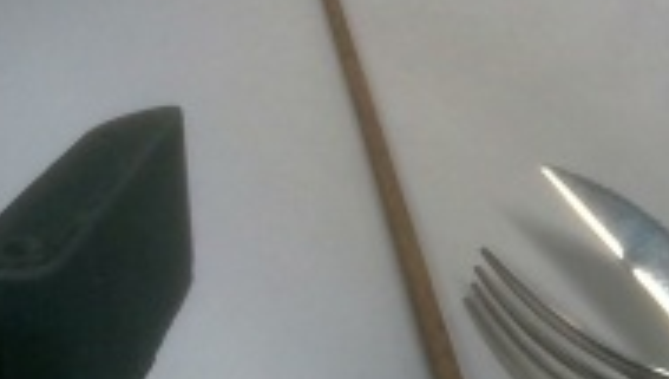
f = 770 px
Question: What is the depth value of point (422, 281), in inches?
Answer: about 7.3 inches

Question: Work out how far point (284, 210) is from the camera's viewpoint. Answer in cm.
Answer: about 20.6 centimetres

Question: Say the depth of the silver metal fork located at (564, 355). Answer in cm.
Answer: about 17.2 centimetres

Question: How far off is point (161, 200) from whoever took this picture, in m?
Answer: about 0.088 metres

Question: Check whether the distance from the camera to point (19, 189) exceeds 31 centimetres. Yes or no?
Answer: no

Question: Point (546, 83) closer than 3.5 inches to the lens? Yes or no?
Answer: no

